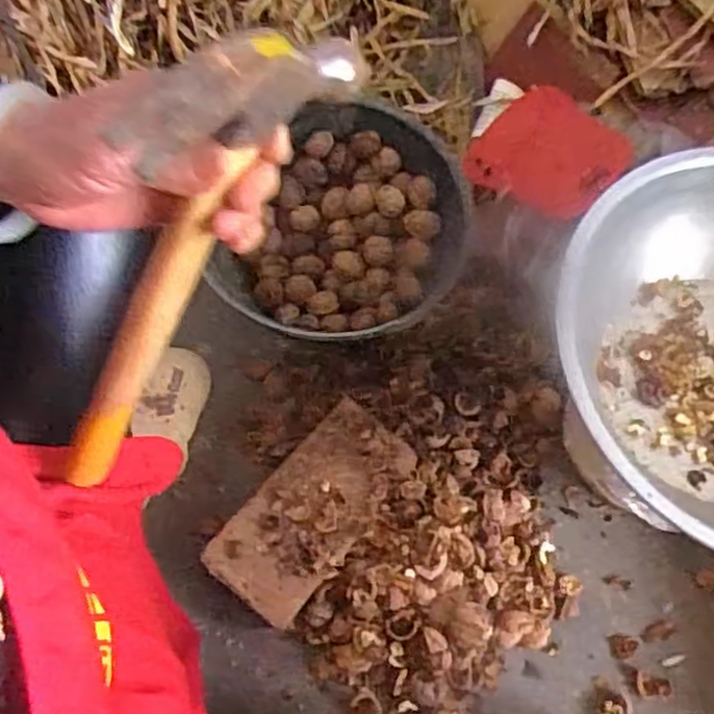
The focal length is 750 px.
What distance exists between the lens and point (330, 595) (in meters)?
0.781

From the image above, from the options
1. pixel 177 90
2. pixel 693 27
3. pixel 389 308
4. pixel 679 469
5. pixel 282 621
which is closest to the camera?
pixel 177 90

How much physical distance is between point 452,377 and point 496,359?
0.061 m

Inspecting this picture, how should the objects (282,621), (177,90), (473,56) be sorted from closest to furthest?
(177,90)
(282,621)
(473,56)

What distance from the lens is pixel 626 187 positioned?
0.679m

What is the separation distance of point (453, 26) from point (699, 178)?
1.618ft

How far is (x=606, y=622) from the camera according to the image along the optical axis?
84.1 centimetres

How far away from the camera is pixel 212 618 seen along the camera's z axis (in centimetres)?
80.8

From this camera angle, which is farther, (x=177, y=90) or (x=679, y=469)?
(x=679, y=469)

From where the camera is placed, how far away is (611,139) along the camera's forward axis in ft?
3.168

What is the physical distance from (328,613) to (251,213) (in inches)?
21.43

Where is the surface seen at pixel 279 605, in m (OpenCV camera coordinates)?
(-0.080, 0.255, 0.766)

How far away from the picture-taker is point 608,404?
711 millimetres

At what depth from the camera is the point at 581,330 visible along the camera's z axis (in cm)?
72.2

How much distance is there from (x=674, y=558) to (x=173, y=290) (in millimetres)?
709

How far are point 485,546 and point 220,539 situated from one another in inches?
11.15

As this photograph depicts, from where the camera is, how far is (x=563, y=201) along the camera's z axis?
3.126 ft

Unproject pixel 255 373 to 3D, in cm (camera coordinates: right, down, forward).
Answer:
(-12.5, 2.0, 92.4)

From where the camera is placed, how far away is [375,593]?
0.769 meters

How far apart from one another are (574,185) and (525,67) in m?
0.212

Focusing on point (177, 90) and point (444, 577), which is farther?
point (444, 577)

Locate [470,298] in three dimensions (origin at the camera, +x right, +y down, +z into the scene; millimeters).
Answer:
(143, -74, 945)

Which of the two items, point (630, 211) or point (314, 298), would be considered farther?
point (314, 298)
